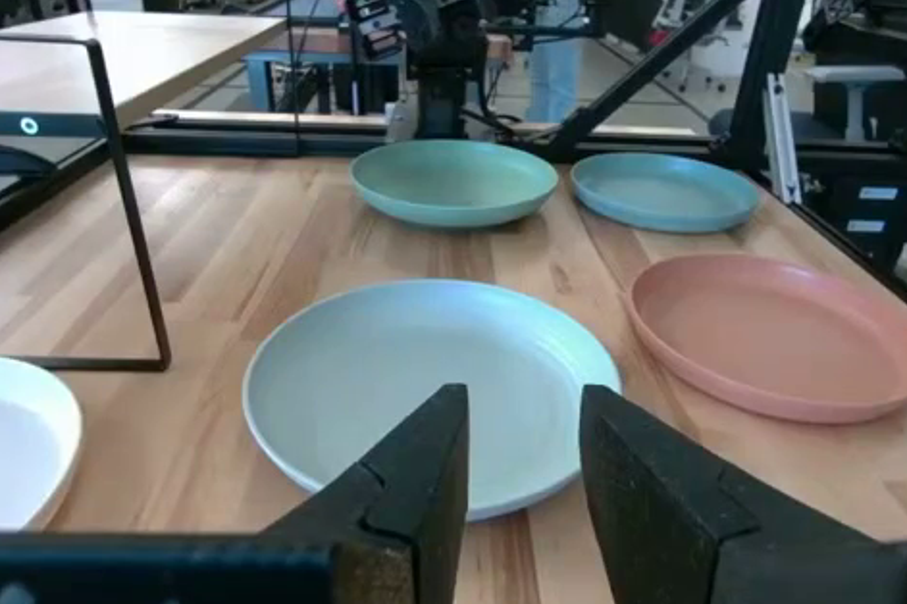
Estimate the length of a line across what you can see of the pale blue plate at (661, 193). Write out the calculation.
Physical size ≈ 18.0 cm
Edge pixels: (575, 183), (757, 203)
Size in pixels = √((757 - 575)² + (203 - 183)²) = 183 px
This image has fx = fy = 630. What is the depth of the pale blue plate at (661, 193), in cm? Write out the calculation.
Depth = focal length × physical size / size in pixels = 630 × 18.0 / 183 = 62.0 cm
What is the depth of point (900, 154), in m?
0.781
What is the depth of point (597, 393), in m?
0.102
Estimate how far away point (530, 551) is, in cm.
27.2
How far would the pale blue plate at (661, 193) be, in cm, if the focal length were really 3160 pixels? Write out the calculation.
Depth = focal length × physical size / size in pixels = 3160 × 18.0 / 183 = 310.8 cm
